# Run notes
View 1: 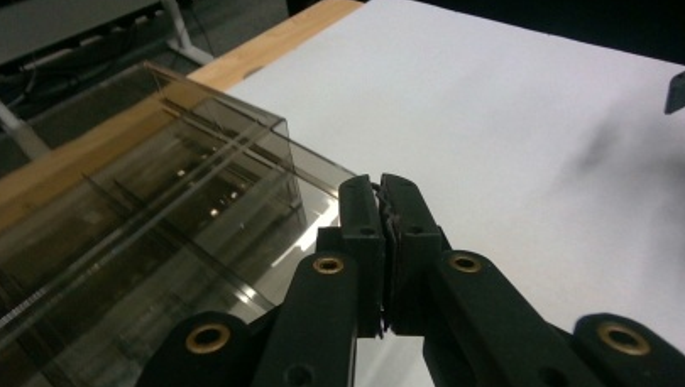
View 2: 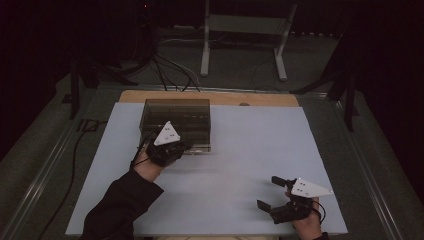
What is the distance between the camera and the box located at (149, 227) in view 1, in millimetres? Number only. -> 162
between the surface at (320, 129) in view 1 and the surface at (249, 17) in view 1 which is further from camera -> surface at (249, 17) in view 1
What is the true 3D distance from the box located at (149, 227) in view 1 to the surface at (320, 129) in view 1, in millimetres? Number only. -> 222
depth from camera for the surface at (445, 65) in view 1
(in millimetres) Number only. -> 425
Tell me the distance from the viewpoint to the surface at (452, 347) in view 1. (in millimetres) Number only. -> 68
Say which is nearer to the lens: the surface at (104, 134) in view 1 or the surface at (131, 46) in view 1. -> surface at (104, 134) in view 1
